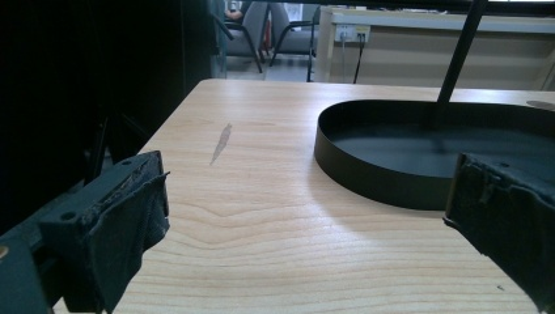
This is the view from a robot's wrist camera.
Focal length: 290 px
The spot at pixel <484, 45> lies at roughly 1234 mm from the camera.
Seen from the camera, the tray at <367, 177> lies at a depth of 214 mm.
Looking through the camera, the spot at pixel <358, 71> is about 1321 mm away.
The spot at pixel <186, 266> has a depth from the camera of 158 mm.
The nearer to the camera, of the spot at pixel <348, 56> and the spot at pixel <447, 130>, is the spot at pixel <447, 130>.
